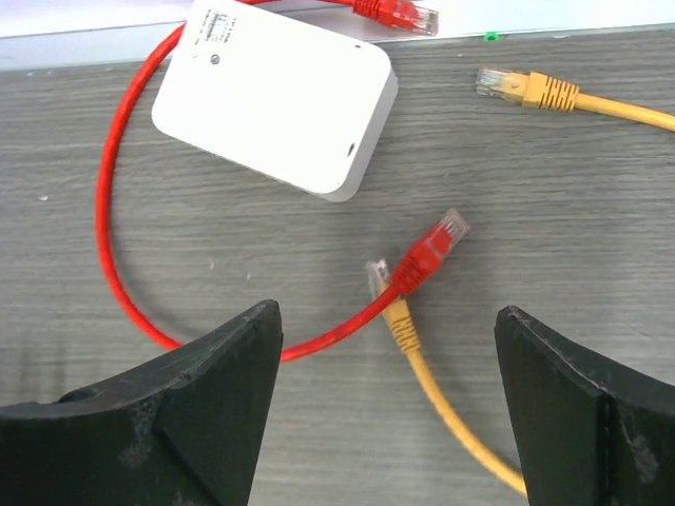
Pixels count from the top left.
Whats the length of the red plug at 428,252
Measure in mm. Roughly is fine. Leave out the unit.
42
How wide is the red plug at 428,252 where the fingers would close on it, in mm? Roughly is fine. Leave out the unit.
15
